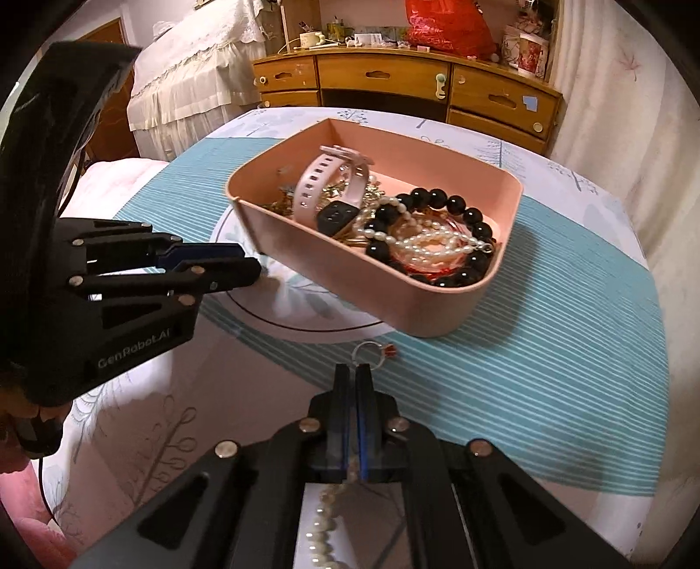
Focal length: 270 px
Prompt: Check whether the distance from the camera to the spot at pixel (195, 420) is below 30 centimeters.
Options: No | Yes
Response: Yes

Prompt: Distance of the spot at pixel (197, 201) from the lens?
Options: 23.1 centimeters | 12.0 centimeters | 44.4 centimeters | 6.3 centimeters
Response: 23.1 centimeters

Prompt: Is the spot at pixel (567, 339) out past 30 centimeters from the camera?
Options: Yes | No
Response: No

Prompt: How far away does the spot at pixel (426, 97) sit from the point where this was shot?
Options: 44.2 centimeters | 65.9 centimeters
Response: 65.9 centimeters

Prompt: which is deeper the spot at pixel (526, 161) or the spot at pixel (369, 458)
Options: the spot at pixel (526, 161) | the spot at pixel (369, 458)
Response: the spot at pixel (526, 161)

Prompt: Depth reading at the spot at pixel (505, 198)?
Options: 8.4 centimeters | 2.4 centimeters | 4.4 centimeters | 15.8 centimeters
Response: 15.8 centimeters

